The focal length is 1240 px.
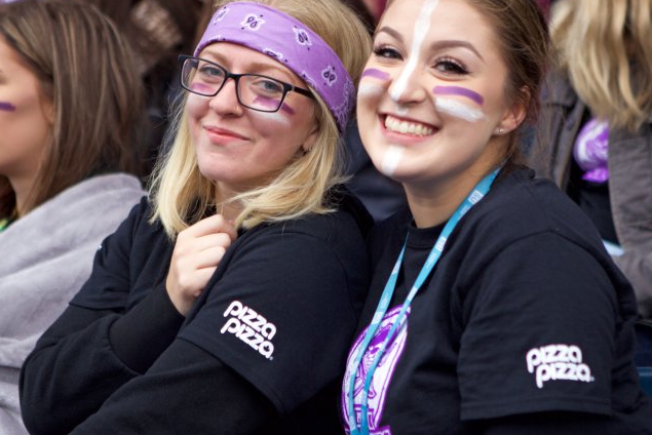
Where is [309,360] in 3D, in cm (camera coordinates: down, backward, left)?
(24, -212, 3)

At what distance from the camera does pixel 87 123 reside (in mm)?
3311

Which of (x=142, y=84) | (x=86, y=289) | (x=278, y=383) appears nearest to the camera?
(x=278, y=383)

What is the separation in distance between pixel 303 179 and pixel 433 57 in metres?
0.41

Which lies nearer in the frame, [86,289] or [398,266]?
[398,266]

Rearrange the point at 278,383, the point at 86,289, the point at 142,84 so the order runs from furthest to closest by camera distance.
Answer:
1. the point at 142,84
2. the point at 86,289
3. the point at 278,383

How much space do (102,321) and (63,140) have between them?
1005 millimetres

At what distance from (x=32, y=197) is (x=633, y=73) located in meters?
1.65

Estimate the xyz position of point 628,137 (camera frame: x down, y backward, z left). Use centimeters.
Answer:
(-21, -332, -81)

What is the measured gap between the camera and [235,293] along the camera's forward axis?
7.04 ft

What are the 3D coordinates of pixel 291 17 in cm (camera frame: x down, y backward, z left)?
(-39, -242, 7)

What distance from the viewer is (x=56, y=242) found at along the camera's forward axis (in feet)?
10.3

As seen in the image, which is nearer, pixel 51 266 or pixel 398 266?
pixel 398 266

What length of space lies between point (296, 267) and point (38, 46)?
1.47 m

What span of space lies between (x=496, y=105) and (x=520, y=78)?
0.25 feet

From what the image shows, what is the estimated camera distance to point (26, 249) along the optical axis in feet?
10.3

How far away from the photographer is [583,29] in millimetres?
3396

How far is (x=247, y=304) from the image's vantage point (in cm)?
213

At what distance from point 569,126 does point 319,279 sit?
5.02 feet

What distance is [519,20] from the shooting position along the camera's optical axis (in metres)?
2.12

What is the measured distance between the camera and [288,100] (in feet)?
7.82

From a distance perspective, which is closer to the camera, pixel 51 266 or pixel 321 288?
pixel 321 288

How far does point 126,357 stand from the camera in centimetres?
231
